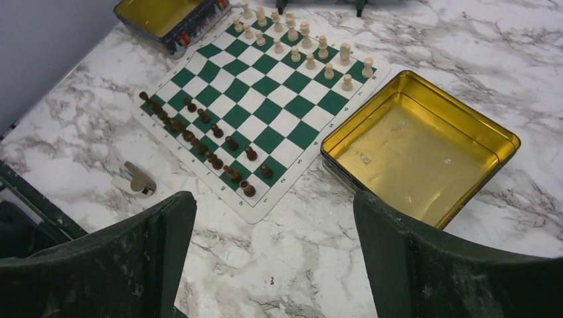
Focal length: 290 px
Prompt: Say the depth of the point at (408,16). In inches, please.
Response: It's about 19.9in away.

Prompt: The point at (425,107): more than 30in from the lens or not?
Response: Nope

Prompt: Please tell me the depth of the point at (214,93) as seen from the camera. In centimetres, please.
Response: The camera is 50.2cm from the point at (214,93).

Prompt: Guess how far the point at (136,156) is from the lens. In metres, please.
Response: Maybe 0.477m.

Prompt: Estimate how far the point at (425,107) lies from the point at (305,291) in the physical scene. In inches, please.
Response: My estimate is 11.9in.

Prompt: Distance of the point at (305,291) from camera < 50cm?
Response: Yep

